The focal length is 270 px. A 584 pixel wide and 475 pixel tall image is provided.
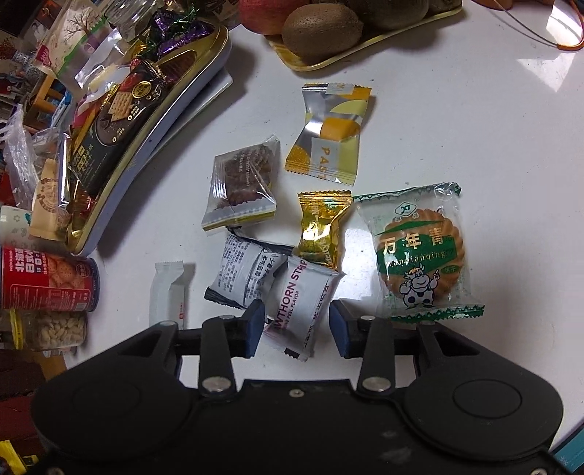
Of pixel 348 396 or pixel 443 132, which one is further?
pixel 443 132

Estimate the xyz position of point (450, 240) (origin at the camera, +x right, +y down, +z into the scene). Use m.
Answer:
(0.081, 0.001, 0.129)

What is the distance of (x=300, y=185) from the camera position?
192 millimetres

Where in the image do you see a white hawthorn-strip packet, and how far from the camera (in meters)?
(302, 303), 0.163 meters

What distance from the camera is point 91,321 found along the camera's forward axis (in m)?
0.286

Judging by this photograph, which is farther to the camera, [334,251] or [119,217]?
[119,217]

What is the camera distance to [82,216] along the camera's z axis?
22.8 centimetres

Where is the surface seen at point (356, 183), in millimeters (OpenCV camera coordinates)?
(39, -37, 177)

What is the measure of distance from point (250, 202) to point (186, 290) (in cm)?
10.9

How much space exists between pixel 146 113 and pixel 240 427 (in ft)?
0.793

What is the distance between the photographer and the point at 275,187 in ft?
0.652

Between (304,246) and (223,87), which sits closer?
(304,246)

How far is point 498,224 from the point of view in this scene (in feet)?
0.449

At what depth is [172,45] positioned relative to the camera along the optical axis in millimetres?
193

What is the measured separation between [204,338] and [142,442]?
1.75 inches

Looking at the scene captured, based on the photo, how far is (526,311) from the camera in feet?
0.398

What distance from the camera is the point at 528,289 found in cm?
12.3

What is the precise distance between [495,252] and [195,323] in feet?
0.756
